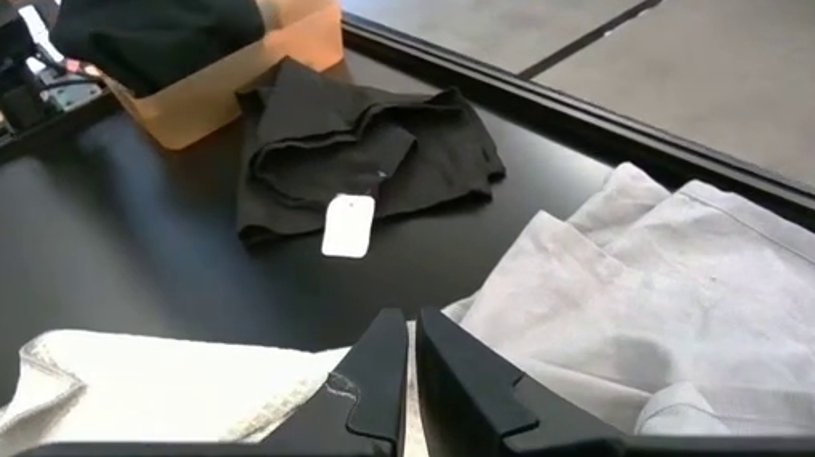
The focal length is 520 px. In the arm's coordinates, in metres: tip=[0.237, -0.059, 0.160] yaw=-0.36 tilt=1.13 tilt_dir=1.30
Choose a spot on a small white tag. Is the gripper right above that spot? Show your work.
Small white tag: at (352, 209)
Going straight down, the gripper lands: below the picture
Error right in the picture ≈ -0.056 m
Error up in the picture ≈ 0.236 m
Picture right, in the arm's axes = (cos(yaw), sin(yaw)) = (cos(-0.36), sin(-0.36)) = (0.936, -0.352)
Picture up, in the arm's axes = (-sin(yaw), cos(yaw)) = (0.352, 0.936)
Move = error right × picture right + error up × picture up = -0.056 × (0.936, -0.352) + 0.236 × (0.352, 0.936) = (0.031, 0.241) m
Target = tip + move = (0.237, -0.059) + (0.031, 0.241) = (0.268, 0.182) m
Distance to move = √(0.031² + 0.241²) = 0.243 m
Lined up (within 0.02 m)? 0.243 ≥ 0.02, so no
